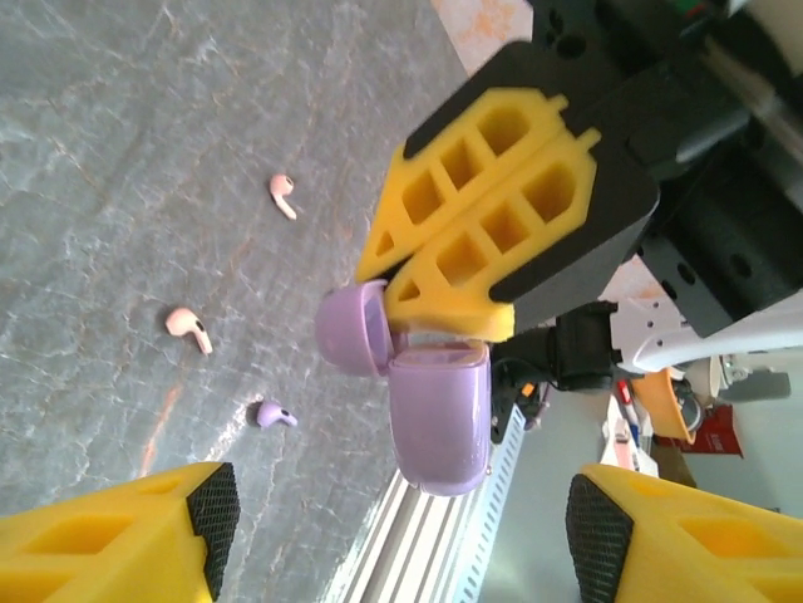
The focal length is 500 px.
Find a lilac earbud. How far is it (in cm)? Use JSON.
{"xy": [271, 413], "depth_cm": 31.9}
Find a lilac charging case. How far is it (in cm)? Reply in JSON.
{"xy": [439, 382], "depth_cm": 9.3}
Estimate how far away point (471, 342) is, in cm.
12.1
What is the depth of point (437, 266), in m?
0.12
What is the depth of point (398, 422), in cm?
9.7
